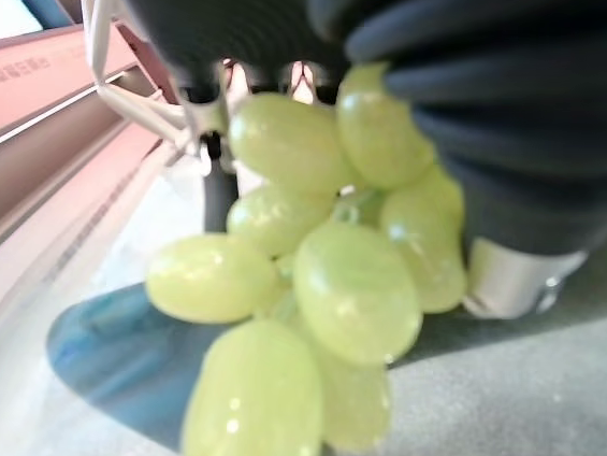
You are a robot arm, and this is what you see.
Please report the distance between the lens and the spot at (110, 366).
14.5 centimeters
How far is the spot at (41, 344) from me, looking through this camera?
17.0 centimeters
How far does the spot at (367, 58) lie from the point of view of this shot?
6.4 centimeters
Please tell me the depth of the spot at (56, 354) as seen from the camera.
15.6 centimeters
i need the depth for the spot at (536, 407)
8.1 centimeters
Depth estimate for the spot at (259, 97), please.
9.2 centimeters
Is the spot at (317, 246) less than 3 centimeters away from where the picture was taken?
nope
Estimate the real-world distance between the spot at (317, 246) and the spot at (110, 366).
12.1 centimeters
